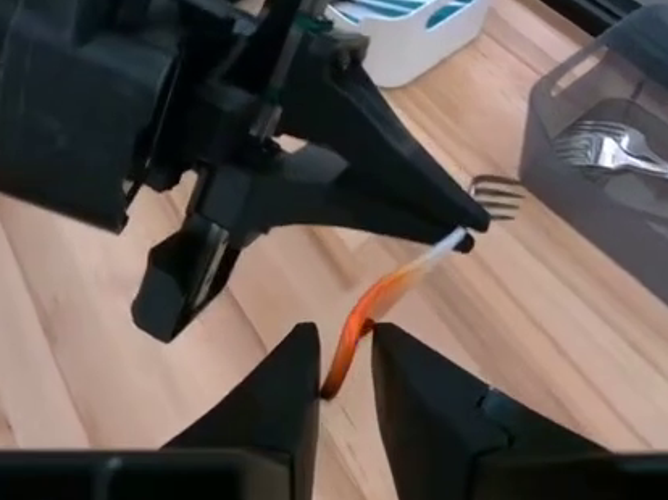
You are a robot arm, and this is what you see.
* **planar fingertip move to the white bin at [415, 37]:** 3.1 inches right, 2.7 inches up
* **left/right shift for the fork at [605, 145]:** 8.1 inches right
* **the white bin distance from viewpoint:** 16.4 inches
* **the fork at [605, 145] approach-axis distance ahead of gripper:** 10.9 inches
